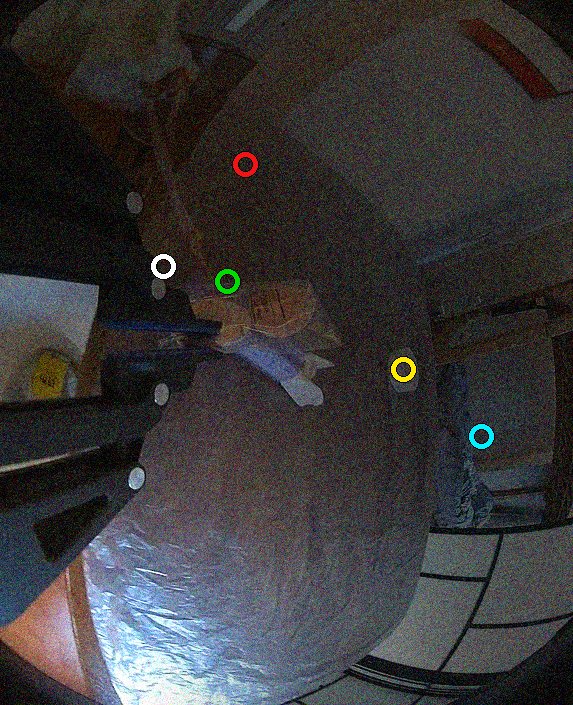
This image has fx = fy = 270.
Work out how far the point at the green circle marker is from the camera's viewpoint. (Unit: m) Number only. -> 0.180
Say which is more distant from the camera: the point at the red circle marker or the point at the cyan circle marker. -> point at the cyan circle marker
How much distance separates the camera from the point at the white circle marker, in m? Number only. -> 0.152
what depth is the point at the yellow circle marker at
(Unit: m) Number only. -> 0.277
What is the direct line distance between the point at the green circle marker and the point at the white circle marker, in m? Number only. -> 0.046
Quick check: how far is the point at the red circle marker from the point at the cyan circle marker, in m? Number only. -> 3.042
